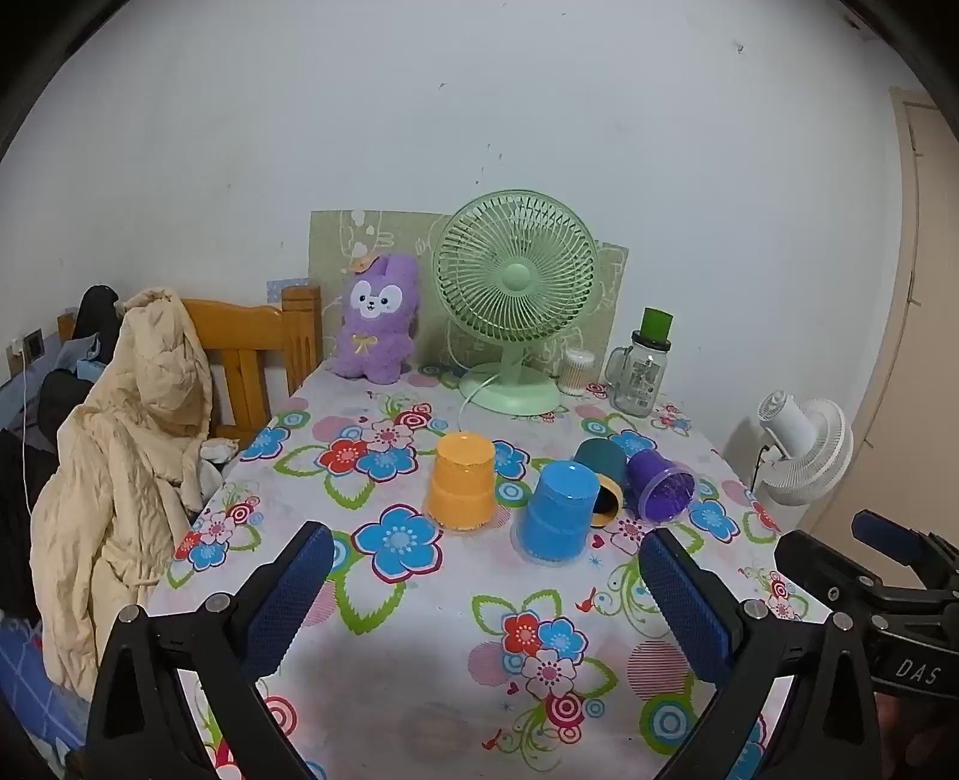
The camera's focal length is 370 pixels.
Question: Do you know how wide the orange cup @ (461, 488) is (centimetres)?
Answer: 5.9 cm

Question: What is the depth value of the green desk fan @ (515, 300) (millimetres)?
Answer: 446 mm

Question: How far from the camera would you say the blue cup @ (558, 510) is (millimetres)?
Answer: 288 mm

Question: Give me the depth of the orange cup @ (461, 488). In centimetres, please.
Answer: 31.7 cm

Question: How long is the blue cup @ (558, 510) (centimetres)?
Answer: 9.6 cm

